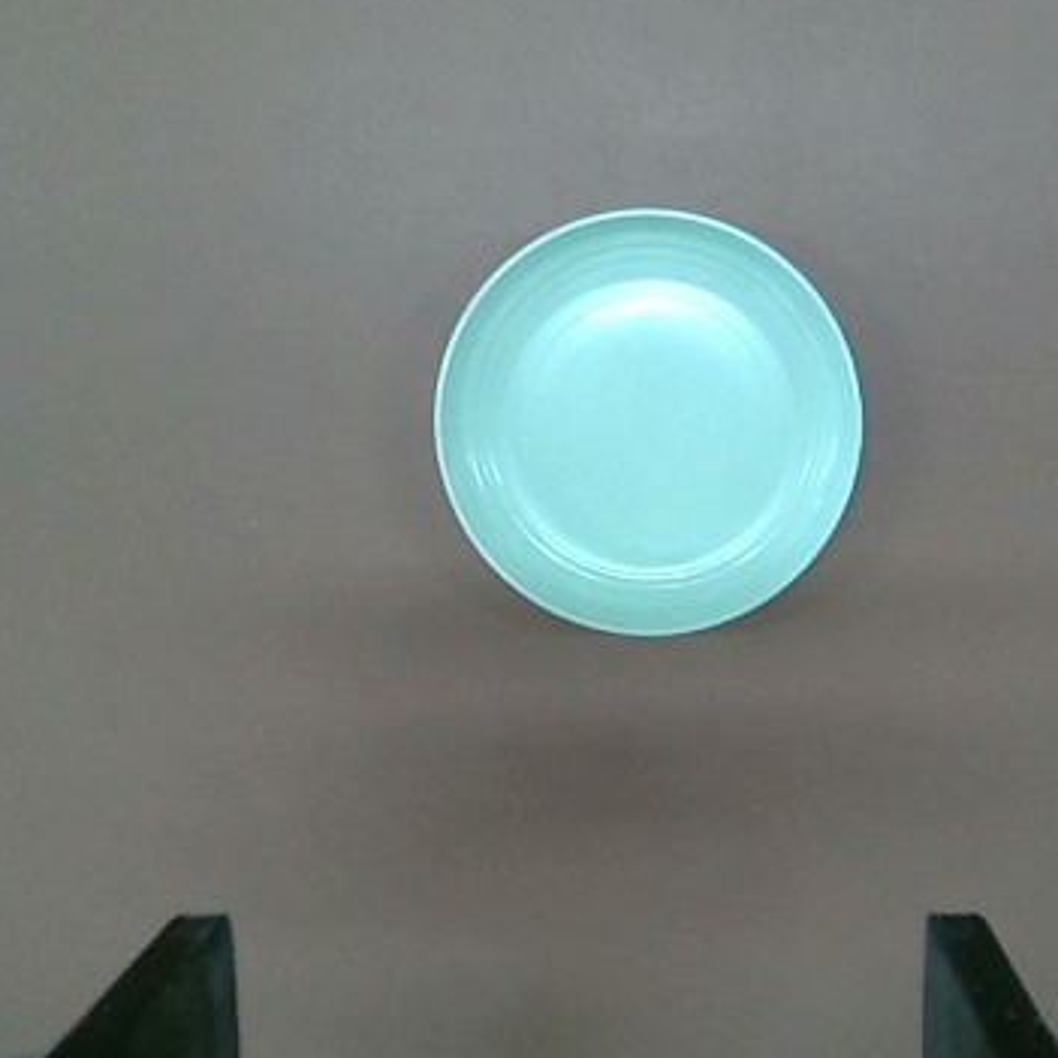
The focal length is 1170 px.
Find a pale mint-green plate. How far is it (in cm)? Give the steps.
Pixel: (643, 402)
Endpoints: (497, 271), (797, 571)
Size in pixels = √((797 - 497)² + (571 - 271)²) = 424 px
Real size ≈ 19.7 cm
Distance from the camera = focal length · real size / size in pixels = 1170 · 19.7 / 424 = 54.4 cm
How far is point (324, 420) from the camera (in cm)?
56.5
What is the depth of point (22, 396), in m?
0.56
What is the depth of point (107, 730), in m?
0.59
